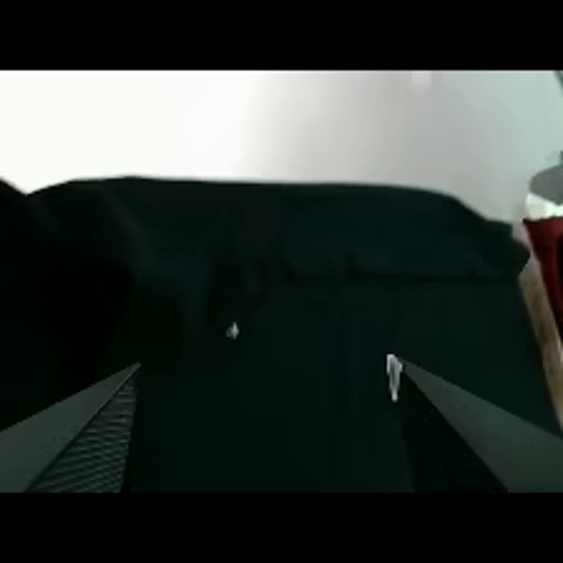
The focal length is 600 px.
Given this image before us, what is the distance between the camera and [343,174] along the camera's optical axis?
0.571 m

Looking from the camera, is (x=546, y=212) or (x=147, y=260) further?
(x=546, y=212)

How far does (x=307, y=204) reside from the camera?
529mm

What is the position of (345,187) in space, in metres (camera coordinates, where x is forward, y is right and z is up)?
(0.564, 0.078, 0.097)

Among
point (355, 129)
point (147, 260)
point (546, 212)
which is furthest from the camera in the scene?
point (546, 212)

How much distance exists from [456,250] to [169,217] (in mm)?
373

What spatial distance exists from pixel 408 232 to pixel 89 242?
0.348 metres

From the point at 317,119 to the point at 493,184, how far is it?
32.8 centimetres

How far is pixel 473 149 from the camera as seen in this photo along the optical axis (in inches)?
29.57

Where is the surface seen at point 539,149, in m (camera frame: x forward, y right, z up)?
(0.892, 0.409, 0.209)

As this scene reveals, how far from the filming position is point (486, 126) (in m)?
0.783

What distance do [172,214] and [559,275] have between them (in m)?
0.597

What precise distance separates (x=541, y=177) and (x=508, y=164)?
10.3cm

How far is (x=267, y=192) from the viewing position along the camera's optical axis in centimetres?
50.0

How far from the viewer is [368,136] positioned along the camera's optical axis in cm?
60.9

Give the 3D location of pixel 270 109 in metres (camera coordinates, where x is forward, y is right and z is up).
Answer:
(0.519, 0.007, 0.156)

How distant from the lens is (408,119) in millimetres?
660

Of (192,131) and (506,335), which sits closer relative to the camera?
(192,131)

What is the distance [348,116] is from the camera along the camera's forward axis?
0.589 meters

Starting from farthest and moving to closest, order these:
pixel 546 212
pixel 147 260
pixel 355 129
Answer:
pixel 546 212, pixel 355 129, pixel 147 260

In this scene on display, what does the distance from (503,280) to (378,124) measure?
10.55 inches

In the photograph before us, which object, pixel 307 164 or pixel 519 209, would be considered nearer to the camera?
pixel 307 164

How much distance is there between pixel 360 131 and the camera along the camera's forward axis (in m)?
0.602
